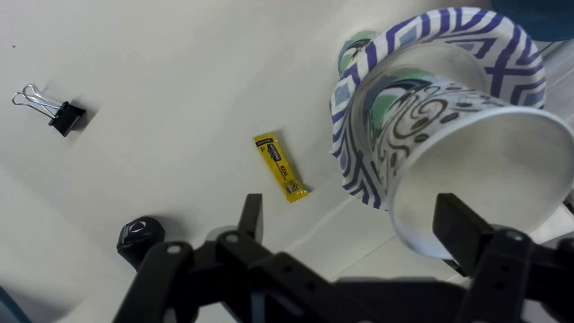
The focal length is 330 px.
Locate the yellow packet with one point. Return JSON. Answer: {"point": [280, 168]}
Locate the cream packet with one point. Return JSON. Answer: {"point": null}
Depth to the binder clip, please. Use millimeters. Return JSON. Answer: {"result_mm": 336}
